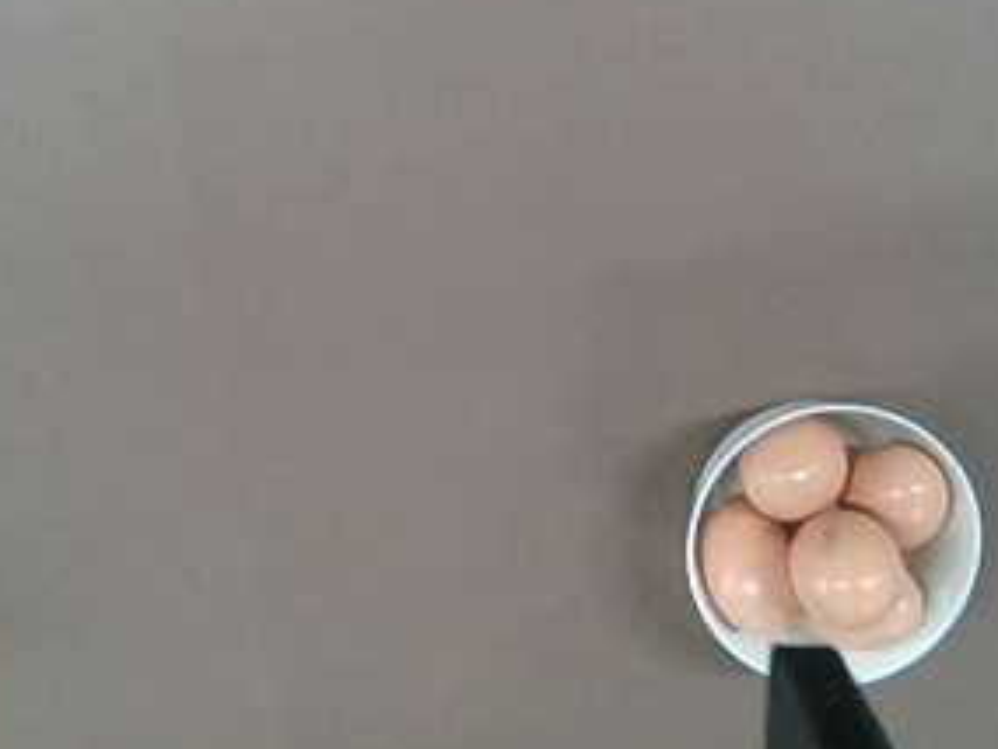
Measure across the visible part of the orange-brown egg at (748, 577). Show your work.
True size ≈ 5.1 cm
Opposite edges: (736, 500), (758, 631)
Apparent size = √((758 − 736)² + (631 − 500)²) = 133 px
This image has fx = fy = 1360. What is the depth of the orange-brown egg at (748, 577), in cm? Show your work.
Distance from the camera = focal length × true size ÷ apparent size = 1360 × 5.1 ÷ 133 = 52.2 cm
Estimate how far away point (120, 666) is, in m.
0.582
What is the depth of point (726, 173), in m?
0.559
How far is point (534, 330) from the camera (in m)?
0.566
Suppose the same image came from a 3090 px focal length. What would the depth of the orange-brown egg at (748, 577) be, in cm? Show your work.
Distance from the camera = focal length × true size ÷ apparent size = 3090 × 5.1 ÷ 133 = 118.5 cm
